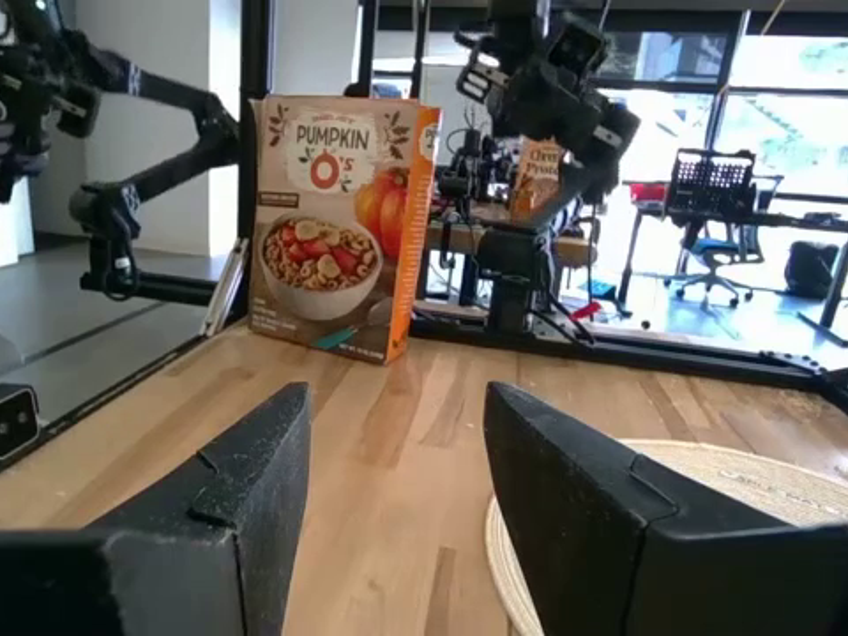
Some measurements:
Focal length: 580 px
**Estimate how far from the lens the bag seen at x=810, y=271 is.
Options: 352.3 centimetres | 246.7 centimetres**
352.3 centimetres

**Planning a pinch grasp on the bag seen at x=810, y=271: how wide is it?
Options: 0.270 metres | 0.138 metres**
0.270 metres

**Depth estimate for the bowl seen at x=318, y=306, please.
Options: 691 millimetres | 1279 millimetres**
691 millimetres

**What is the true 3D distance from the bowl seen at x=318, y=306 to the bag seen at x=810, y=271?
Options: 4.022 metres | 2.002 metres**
4.022 metres

